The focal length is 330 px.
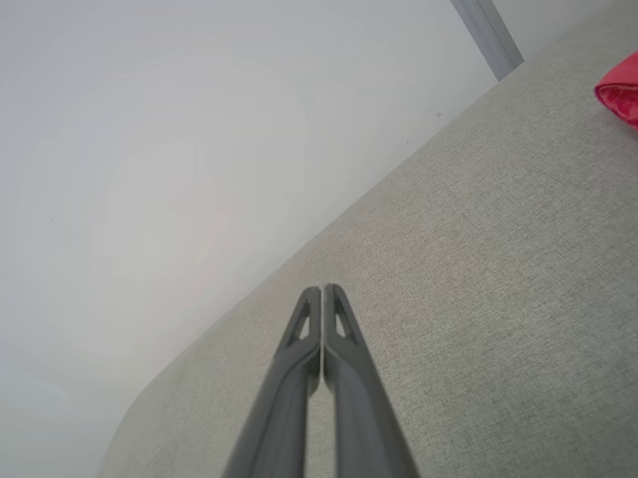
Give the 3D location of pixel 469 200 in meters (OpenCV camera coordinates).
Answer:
(0.127, -0.032, 0.278)

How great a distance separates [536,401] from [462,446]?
4.5 cm

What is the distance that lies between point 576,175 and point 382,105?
1.199ft

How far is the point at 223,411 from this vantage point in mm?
343

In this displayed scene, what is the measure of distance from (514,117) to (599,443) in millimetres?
278

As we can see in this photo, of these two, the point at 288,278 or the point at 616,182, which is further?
the point at 288,278

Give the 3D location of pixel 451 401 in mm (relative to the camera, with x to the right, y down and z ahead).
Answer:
(76, 93, 190)

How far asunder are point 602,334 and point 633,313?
0.02 m

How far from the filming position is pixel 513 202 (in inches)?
9.63

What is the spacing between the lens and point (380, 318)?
0.26 m

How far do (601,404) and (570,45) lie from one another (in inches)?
14.18

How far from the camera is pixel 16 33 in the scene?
1.396ft

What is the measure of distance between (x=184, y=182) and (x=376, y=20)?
1.276 feet

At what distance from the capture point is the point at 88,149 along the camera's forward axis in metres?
0.49

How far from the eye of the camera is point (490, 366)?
18.6 centimetres

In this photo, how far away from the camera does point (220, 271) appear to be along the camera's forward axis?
602 mm

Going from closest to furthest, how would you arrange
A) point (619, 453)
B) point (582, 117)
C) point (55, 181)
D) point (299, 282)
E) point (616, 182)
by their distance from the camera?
1. point (619, 453)
2. point (616, 182)
3. point (582, 117)
4. point (299, 282)
5. point (55, 181)

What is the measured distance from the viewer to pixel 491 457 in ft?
0.54

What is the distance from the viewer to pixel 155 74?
47.0 cm

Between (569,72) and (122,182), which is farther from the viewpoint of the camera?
(122,182)

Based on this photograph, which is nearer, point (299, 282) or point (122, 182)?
point (299, 282)

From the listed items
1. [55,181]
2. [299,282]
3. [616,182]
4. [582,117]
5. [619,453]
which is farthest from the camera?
[55,181]

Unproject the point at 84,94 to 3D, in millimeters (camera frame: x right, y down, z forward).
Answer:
(-345, -213, 471)
